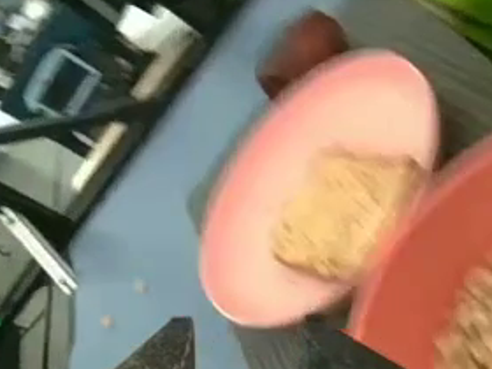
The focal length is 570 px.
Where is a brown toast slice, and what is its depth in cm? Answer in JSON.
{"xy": [354, 194], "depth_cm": 34.4}
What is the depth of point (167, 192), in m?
0.612
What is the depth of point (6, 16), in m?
2.576
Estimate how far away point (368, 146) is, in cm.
37.0
